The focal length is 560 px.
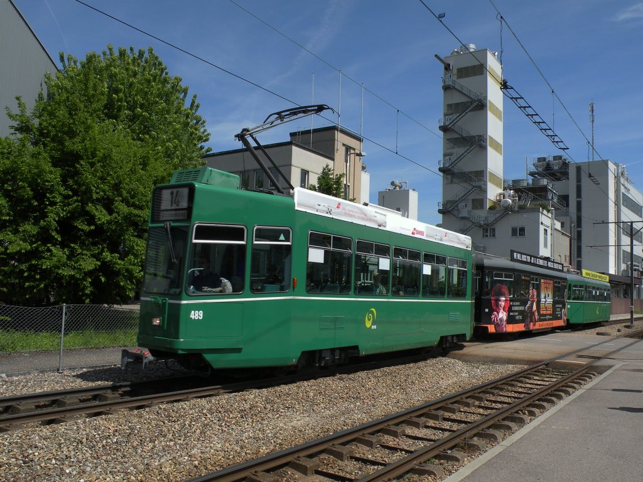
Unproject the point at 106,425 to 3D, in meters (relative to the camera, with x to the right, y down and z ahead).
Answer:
(-2.51, 2.15, 6.53)

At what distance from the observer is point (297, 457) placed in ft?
18.5

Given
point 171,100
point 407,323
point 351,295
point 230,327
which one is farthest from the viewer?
point 171,100

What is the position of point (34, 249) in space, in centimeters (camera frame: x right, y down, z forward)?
(-742, 22, 1443)

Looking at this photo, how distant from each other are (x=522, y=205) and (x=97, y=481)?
192 feet

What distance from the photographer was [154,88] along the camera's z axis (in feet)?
73.5

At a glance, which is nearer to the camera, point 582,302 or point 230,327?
point 230,327

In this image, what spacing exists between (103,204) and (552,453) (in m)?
12.8

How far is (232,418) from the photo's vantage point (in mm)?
7344

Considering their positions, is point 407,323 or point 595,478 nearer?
point 595,478

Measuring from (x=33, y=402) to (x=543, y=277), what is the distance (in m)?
22.6

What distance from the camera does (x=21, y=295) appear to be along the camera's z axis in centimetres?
1482

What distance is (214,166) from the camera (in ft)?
130

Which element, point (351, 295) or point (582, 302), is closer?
point (351, 295)

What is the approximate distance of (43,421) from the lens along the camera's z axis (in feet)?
22.4

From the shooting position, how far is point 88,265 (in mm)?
14445

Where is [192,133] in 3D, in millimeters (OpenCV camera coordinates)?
(-5874, -4902, 25438)

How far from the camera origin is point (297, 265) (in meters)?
9.53

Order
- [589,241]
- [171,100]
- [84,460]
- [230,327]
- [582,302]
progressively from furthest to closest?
[589,241] > [582,302] > [171,100] > [230,327] > [84,460]

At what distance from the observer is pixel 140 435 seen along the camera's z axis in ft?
20.6

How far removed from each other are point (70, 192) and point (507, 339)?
17423 mm

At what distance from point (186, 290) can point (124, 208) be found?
7482mm

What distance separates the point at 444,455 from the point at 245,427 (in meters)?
2.52
